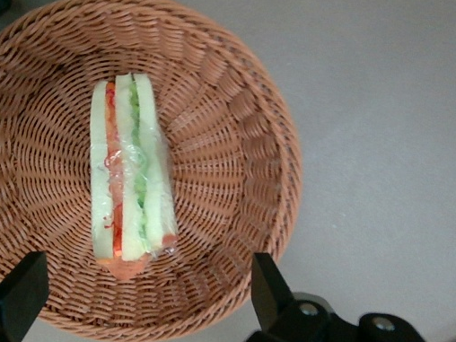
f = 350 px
Operator: Which way must you shift to be aligned with the reddish wicker basket @ x=6, y=88: left or right?
Robot: Left.
Operator: What is the vertical displacement of the reddish wicker basket @ x=6, y=88 from the gripper axis in the gripper's own frame?
Robot: Up: 7.9 cm.
Operator: how far away is the reddish wicker basket @ x=6, y=88 from the camera in this shot
Robot: 30.2 cm.
